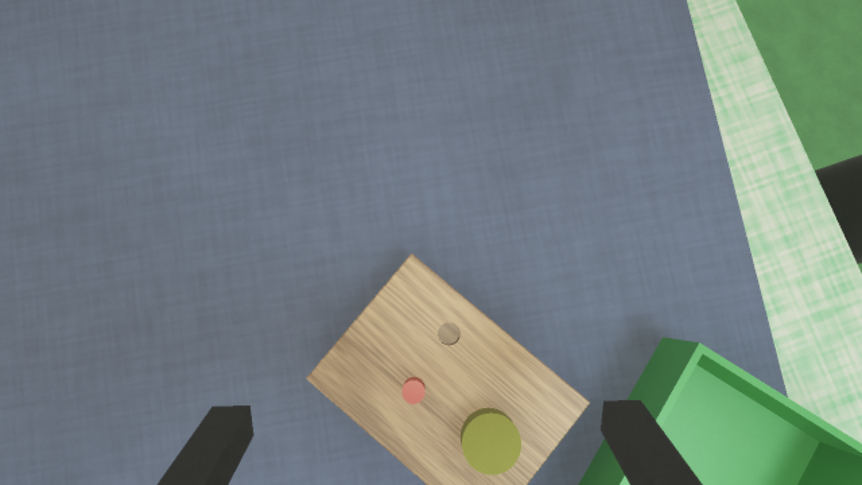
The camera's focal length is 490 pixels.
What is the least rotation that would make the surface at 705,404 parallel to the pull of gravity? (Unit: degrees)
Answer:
90
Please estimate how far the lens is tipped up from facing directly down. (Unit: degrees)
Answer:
7
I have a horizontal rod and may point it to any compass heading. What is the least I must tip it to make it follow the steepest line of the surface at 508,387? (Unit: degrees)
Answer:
0
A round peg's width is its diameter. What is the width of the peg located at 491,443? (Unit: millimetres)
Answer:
21
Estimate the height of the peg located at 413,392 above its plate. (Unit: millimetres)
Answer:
8
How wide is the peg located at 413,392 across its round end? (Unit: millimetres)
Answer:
8
